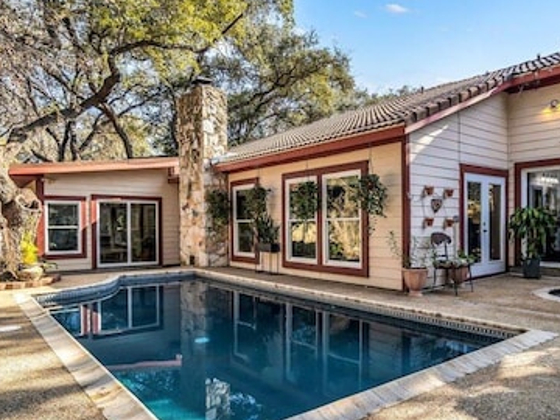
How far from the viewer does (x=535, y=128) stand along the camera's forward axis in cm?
883

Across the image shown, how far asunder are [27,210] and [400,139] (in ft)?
26.2

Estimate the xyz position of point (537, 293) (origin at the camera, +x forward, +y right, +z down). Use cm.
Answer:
(694, 415, 134)

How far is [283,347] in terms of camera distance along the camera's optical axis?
5762mm

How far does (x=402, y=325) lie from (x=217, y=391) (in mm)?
2787

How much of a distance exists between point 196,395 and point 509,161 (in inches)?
312

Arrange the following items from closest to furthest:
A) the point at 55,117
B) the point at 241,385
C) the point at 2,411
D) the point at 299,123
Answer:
the point at 2,411 < the point at 241,385 < the point at 55,117 < the point at 299,123

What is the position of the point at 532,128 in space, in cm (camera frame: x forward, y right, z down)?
(888, 514, -166)

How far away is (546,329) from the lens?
4.75 m

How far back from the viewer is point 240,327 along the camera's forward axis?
684 centimetres

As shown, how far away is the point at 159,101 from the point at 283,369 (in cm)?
1704

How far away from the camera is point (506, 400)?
10.0 feet

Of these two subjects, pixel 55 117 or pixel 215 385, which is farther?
pixel 55 117

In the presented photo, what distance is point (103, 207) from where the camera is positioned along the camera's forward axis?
13.4 m

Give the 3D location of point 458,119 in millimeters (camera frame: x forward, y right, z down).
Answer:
(8264, 3316, -1680)

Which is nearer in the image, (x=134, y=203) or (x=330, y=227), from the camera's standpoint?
(x=330, y=227)

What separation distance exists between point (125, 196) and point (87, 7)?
192 inches

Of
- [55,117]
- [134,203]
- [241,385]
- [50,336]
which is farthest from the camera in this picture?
[134,203]

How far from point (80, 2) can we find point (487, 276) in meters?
11.2

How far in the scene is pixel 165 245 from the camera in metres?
14.2

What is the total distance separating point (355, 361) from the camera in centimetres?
492

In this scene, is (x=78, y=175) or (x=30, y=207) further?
(x=78, y=175)

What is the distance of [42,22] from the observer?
7628mm
